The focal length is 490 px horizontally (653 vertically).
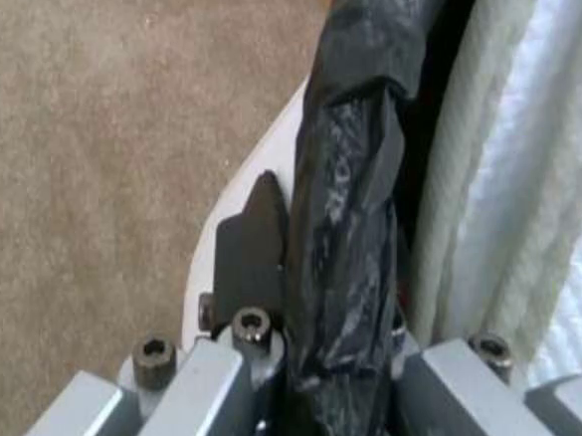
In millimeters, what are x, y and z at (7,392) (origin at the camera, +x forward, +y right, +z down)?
(393, -242, 112)

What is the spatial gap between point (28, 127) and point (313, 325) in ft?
1.67

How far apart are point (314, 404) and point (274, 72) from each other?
1.880ft

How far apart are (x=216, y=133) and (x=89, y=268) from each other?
192 mm

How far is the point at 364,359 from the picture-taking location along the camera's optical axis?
0.09 metres

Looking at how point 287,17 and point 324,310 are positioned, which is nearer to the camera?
point 324,310

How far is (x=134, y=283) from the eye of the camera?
1.534 feet

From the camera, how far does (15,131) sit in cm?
49.3

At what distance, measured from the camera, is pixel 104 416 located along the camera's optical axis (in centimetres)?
7.7

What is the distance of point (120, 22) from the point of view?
1.972 feet

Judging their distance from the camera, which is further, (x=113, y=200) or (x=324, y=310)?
(x=113, y=200)

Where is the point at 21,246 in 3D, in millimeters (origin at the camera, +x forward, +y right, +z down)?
(446, -261, 21)

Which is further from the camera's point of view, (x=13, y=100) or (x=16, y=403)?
(x=13, y=100)

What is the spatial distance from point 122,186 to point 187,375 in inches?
17.98

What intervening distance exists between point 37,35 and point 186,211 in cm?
25.3

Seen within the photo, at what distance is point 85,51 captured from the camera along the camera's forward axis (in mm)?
566

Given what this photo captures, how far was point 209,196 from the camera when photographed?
1.735ft

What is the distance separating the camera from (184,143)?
554 millimetres

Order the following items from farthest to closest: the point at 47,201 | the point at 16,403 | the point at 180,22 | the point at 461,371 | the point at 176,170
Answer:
the point at 180,22
the point at 176,170
the point at 47,201
the point at 16,403
the point at 461,371

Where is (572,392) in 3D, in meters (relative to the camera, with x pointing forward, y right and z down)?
(0.086, 0.046, 0.022)

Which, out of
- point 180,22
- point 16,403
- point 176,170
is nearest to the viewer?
point 16,403

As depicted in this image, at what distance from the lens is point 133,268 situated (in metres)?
0.47

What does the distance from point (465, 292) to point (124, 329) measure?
38.6cm
